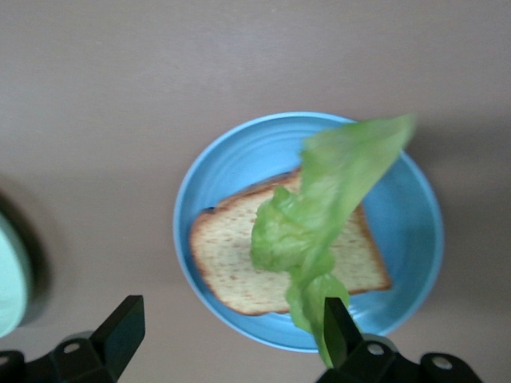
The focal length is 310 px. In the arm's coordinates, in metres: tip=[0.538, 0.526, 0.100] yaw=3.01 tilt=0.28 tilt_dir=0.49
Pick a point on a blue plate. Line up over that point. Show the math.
Blue plate: at (259, 149)
Spot straight below the gripper: (270, 230)
Error right in the image ≈ -0.007 m
Error up in the image ≈ 0.069 m
Image right, in the arm's axes = (cos(yaw), sin(yaw)) = (cos(3.01), sin(3.01)) = (-0.991, 0.131)
Image up, in the arm's axes = (-sin(yaw), cos(yaw)) = (-0.131, -0.991)
Move = error right * image right + error up * image up = -0.007 * (-0.991, 0.131) + 0.069 * (-0.131, -0.991) = (-0.002, -0.069) m
Target = tip + move = (0.538, 0.526) + (-0.002, -0.069) = (0.536, 0.457) m
Length of the move = sqrt((-0.002)^2 + (-0.069)^2) = 0.069 m
Already lined up (within 0.02 m)? 0.069 >= 0.02, so no
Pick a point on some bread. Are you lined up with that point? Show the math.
Bread: at (251, 291)
Spot straight below the gripper: (270, 230)
Error right in the image ≈ -0.012 m
Error up in the image ≈ -0.046 m
Image right, in the arm's axes = (cos(yaw), sin(yaw)) = (cos(3.01), sin(3.01)) = (-0.991, 0.131)
Image up, in the arm's axes = (-sin(yaw), cos(yaw)) = (-0.131, -0.991)
Move = error right * image right + error up * image up = -0.012 * (-0.991, 0.131) + (-0.046) * (-0.131, -0.991) = (0.018, 0.044) m
Target = tip + move = (0.538, 0.526) + (0.018, 0.044) = (0.556, 0.570) m
Length of the move = sqrt(0.018^2 + 0.044^2) = 0.048 m
Lined up (within 0.02 m)? 0.048 >= 0.02, so no
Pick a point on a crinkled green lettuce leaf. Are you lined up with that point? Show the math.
Crinkled green lettuce leaf: at (345, 159)
Spot straight below the gripper: (270, 230)
Error right in the image ≈ 0.052 m
Error up in the image ≈ 0.075 m
Image right, in the arm's axes = (cos(yaw), sin(yaw)) = (cos(3.01), sin(3.01)) = (-0.991, 0.131)
Image up, in the arm's axes = (-sin(yaw), cos(yaw)) = (-0.131, -0.991)
Move = error right * image right + error up * image up = 0.052 * (-0.991, 0.131) + 0.075 * (-0.131, -0.991) = (-0.061, -0.068) m
Target = tip + move = (0.538, 0.526) + (-0.061, -0.068) = (0.477, 0.458) m
Length of the move = sqrt((-0.061)^2 + (-0.068)^2) = 0.091 m
Lined up (within 0.02 m)? 0.091 >= 0.02, so no
